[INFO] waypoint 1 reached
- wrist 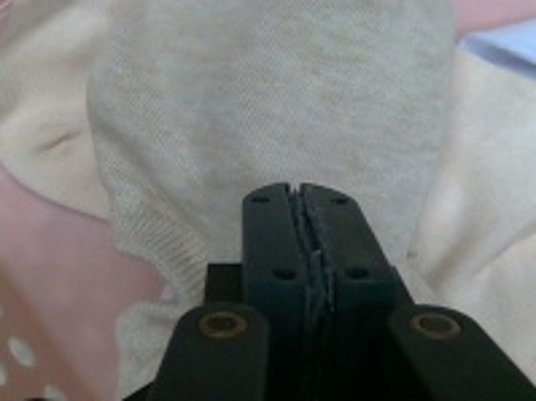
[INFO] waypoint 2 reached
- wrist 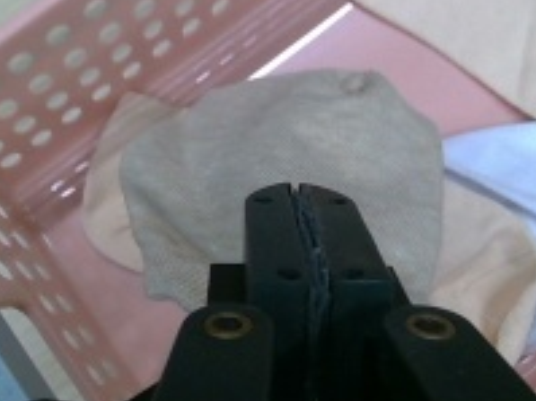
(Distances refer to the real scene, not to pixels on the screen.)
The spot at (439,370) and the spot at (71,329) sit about 17.1cm from each other.
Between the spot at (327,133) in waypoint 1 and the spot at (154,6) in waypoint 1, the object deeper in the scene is the spot at (154,6) in waypoint 1.
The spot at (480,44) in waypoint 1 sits 15.5cm from the camera.
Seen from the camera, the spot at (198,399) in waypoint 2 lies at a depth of 6.0cm.
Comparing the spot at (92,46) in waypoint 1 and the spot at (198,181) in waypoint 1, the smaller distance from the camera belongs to the spot at (198,181) in waypoint 1.
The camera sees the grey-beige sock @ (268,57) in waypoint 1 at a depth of 14.5cm.
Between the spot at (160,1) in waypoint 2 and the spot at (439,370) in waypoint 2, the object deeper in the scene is the spot at (160,1) in waypoint 2.
